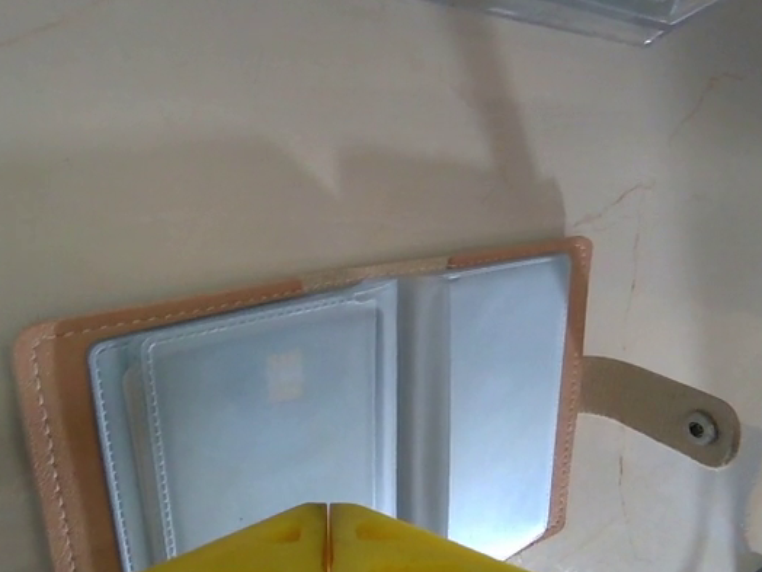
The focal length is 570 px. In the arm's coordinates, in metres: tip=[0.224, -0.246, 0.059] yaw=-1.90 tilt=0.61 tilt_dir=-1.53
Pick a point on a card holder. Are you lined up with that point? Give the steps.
Card holder: at (57, 466)
Spot straight below the gripper: (242, 455)
Gap right in the picture ≈ -0.035 m
Gap up in the picture ≈ 0.003 m
Picture right, in the arm's axes = (cos(yaw), sin(yaw)) = (cos(-1.90), sin(-1.90)) = (-0.323, -0.946)
Picture up, in the arm's axes = (-sin(yaw), cos(yaw)) = (0.946, -0.323)
Move = gap right × picture right + gap up × picture up = -0.035 × (-0.323, -0.946) + 0.003 × (0.946, -0.323) = (0.014, 0.032) m
New position = tip + move = (0.224, -0.246) + (0.014, 0.032) = (0.238, -0.214) m
Length of the move = √(0.014² + 0.032²) = 0.035 m
Lined up (within 0.02 m)? 0.035 ≥ 0.02, so no
